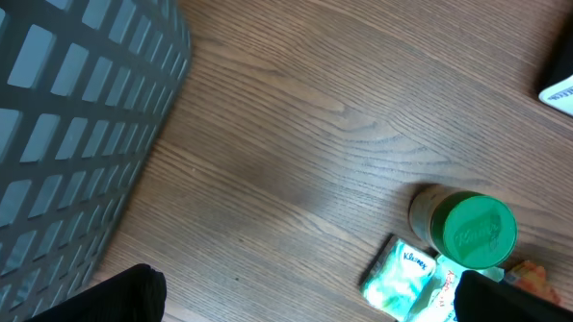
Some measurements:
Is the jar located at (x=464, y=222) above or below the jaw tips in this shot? The jar located at (x=464, y=222) appears above the jaw tips in the shot.
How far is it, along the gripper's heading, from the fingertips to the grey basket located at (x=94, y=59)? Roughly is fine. Something like 10 centimetres.
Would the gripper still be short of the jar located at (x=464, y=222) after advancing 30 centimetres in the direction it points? No.
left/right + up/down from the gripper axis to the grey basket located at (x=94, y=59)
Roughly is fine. Move 11 centimetres to the left and 5 centimetres up.
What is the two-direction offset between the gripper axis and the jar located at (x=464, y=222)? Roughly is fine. The in-plane displacement from the gripper axis to the jar located at (x=464, y=222) amounts to 14 centimetres to the right and 8 centimetres down.
